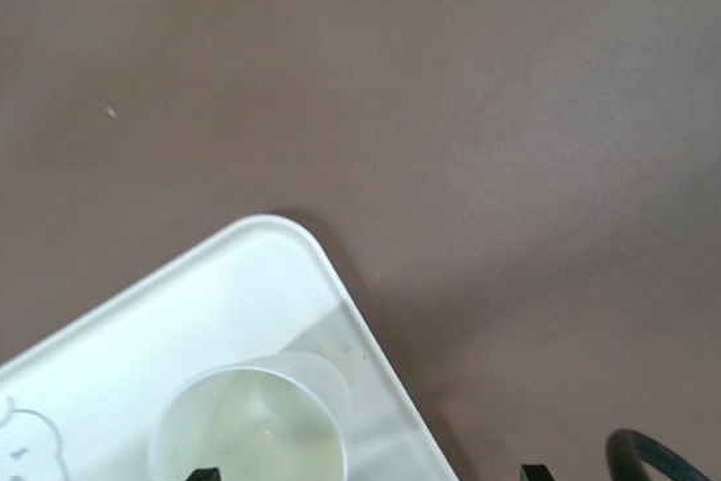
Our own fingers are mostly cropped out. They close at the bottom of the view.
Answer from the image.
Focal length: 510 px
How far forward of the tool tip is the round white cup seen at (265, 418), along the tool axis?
Approx. 98mm.
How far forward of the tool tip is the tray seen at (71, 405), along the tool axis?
Approx. 117mm.
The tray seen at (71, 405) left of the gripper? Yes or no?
Yes
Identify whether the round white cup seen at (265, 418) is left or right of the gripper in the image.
Left.
